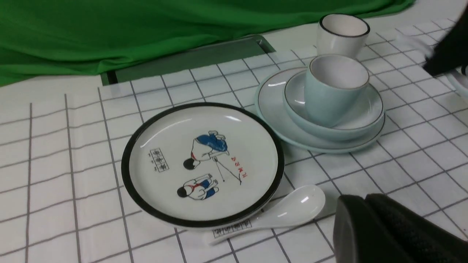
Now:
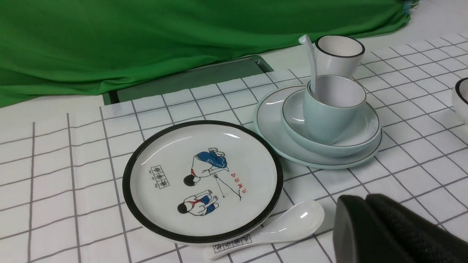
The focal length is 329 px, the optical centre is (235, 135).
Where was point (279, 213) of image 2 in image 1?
[279, 198]
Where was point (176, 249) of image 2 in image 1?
[175, 233]
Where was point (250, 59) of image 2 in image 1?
[251, 39]
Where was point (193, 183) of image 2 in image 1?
[192, 167]
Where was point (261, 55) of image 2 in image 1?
[263, 35]
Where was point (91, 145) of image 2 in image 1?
[89, 127]
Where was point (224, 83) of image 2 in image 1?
[225, 63]
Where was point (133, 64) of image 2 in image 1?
[131, 43]
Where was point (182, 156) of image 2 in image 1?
[182, 139]
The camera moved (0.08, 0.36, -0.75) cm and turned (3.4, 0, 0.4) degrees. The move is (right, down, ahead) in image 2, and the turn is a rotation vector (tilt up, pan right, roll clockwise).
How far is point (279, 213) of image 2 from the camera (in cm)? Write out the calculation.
Same point in image 1: (279, 198)
Lens distortion: small
Corrected for the turn = (279, 198) rotated by (-3.4, 0, -0.4) degrees = (280, 218)
Shift in y = 218 − 213 = 5 px, too small to triangulate
Estimated depth ≈ 38.0 cm
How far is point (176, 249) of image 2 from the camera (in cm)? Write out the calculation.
Same point in image 1: (175, 233)
Lens distortion: small
Corrected for the turn = (175, 233) rotated by (-3.4, 0, -0.4) degrees = (175, 255)
Shift in y = 255 − 249 = 6 px, too small to triangulate
Estimated depth ≈ 34.4 cm
